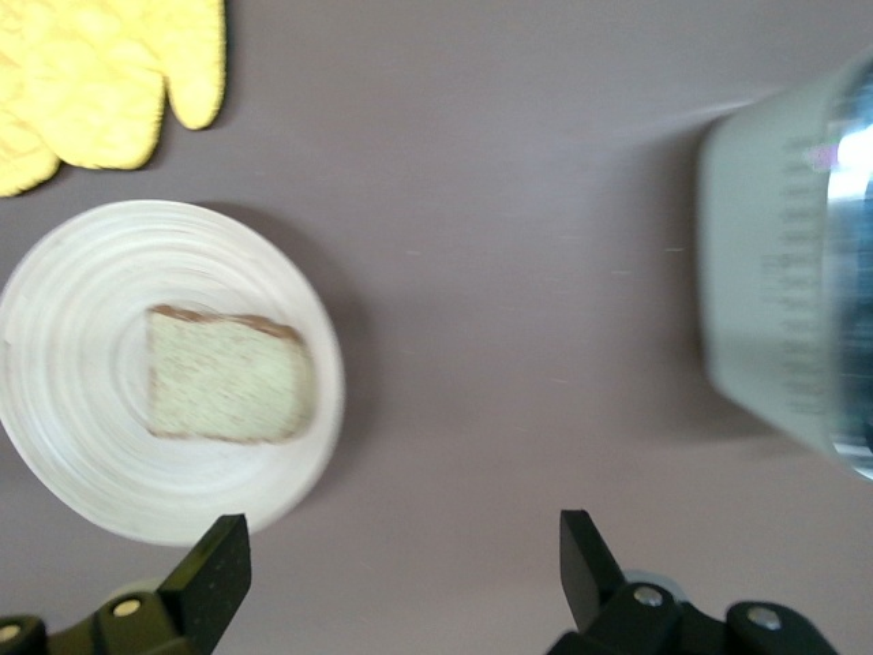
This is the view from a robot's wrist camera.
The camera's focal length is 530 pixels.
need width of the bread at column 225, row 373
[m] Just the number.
0.15

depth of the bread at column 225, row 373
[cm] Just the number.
46

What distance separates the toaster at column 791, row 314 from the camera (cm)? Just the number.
31

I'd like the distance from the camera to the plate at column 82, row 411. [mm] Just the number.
473

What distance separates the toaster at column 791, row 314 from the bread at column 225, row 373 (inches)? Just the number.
17

